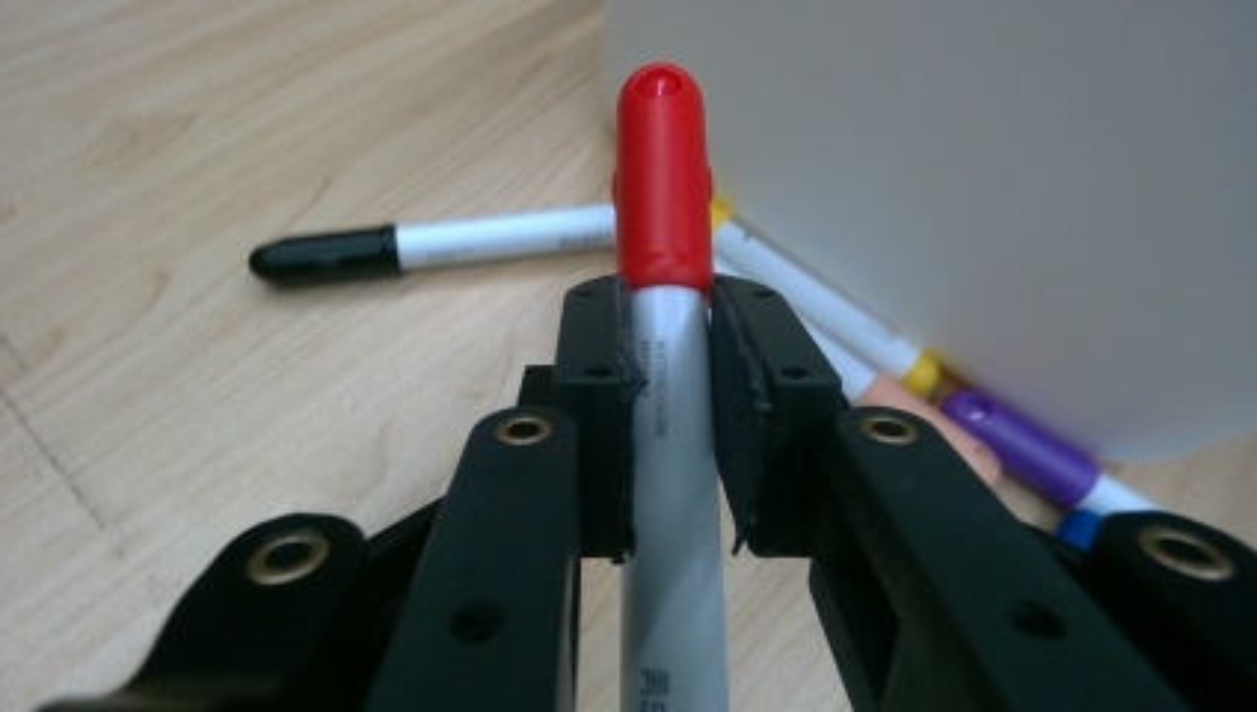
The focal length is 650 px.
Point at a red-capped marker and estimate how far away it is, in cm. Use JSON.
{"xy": [662, 191], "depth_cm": 12.1}
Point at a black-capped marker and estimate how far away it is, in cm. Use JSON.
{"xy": [431, 241], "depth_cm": 21.3}
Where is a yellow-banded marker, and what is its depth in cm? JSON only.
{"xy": [828, 304], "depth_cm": 21.8}
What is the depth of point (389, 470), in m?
0.189
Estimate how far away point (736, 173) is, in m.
0.218
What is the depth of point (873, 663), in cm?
6.8
